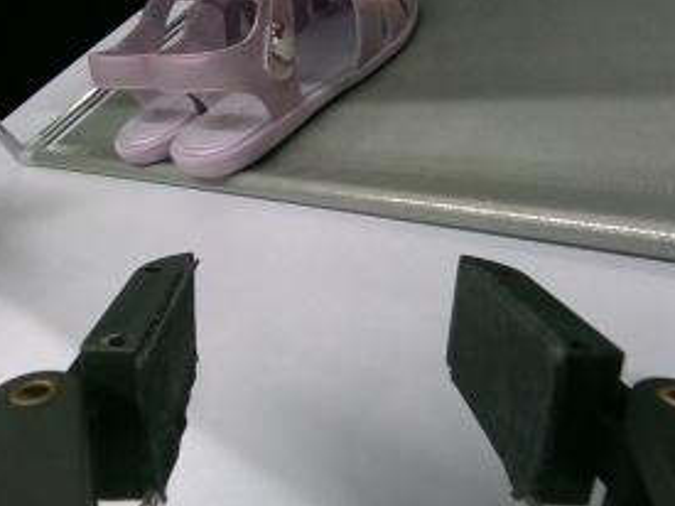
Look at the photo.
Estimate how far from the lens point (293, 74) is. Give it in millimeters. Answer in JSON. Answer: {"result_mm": 243}
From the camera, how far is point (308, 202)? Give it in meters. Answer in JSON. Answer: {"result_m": 0.226}
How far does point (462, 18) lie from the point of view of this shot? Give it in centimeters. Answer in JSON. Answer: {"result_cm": 29.0}
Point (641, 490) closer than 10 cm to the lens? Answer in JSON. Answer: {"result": true}
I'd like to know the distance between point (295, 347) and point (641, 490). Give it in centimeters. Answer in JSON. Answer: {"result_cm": 12.1}
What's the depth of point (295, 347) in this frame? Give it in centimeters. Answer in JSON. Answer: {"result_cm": 17.6}
